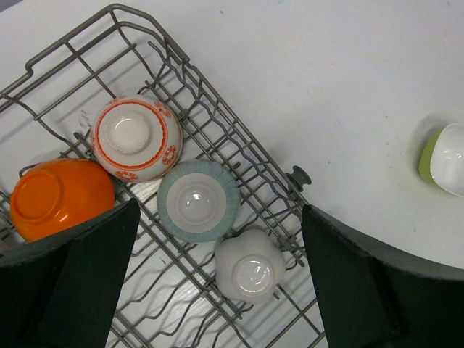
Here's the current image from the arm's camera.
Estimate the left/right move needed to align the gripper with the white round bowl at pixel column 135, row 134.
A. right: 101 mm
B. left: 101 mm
B. left: 101 mm

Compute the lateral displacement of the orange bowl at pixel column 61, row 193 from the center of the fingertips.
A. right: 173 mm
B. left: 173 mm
B. left: 173 mm

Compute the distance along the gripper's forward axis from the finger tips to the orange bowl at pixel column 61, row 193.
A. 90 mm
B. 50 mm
A. 90 mm

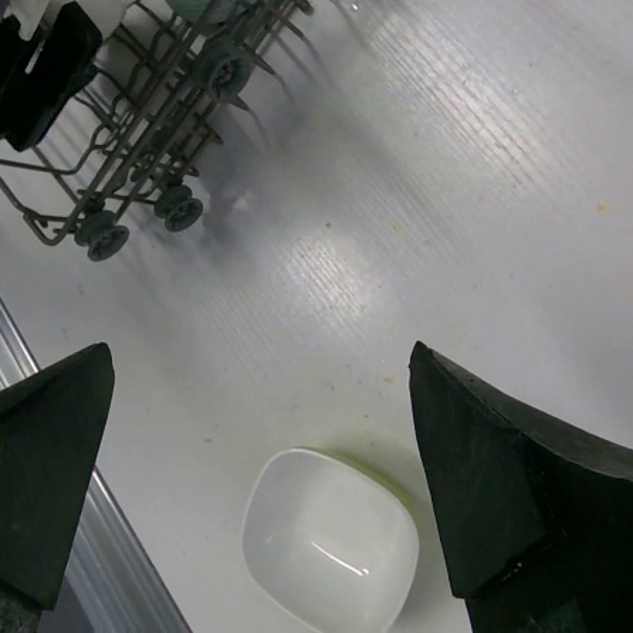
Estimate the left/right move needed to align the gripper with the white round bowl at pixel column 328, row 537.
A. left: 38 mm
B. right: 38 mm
B. right: 38 mm

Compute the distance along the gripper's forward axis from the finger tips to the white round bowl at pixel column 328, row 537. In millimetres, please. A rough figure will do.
27 mm

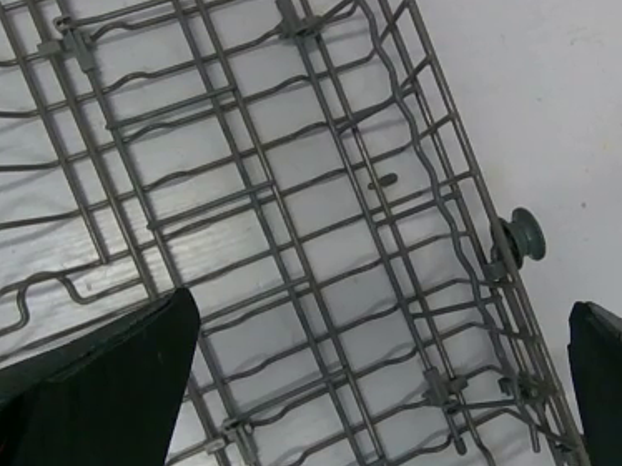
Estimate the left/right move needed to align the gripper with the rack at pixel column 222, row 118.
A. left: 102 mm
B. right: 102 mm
A. left: 102 mm

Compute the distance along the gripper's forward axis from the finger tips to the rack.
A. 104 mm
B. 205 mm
B. 205 mm

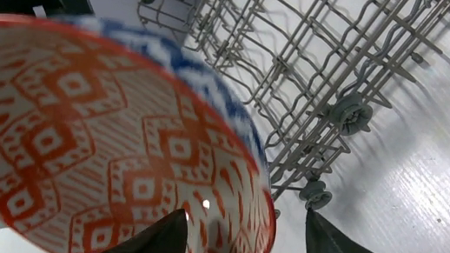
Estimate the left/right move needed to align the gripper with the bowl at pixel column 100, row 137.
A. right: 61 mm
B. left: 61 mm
B. left: 61 mm

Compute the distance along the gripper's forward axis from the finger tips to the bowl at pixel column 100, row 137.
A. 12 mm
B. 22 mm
B. 22 mm

